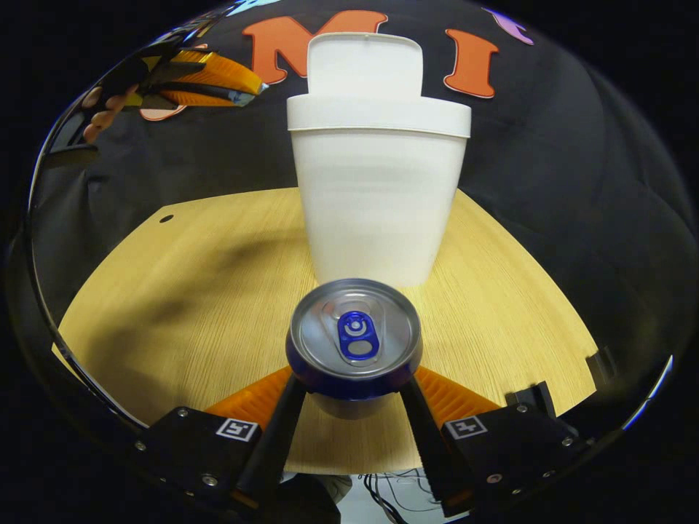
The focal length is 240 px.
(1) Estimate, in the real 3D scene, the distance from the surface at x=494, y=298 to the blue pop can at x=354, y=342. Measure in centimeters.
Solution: 41.4 cm.
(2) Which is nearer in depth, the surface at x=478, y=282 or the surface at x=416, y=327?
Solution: The surface at x=416, y=327.
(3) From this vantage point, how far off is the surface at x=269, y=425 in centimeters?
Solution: 6.8 cm.
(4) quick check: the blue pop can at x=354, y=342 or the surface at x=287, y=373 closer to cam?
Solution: The blue pop can at x=354, y=342.
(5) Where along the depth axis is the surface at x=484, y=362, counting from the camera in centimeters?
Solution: 27.4 cm.
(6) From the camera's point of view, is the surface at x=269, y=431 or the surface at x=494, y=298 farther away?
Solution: The surface at x=494, y=298.
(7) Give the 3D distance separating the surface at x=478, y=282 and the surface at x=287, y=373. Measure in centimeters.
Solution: 43.0 cm.
